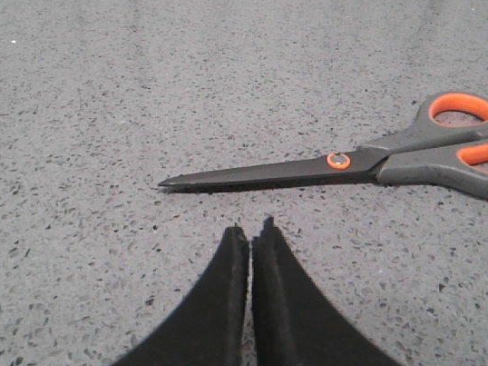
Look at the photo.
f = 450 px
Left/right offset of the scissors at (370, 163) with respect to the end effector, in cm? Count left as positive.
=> -5.6
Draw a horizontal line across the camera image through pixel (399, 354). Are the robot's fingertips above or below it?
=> above
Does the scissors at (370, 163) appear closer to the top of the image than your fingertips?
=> yes
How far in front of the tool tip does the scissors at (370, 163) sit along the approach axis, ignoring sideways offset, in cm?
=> 9.1
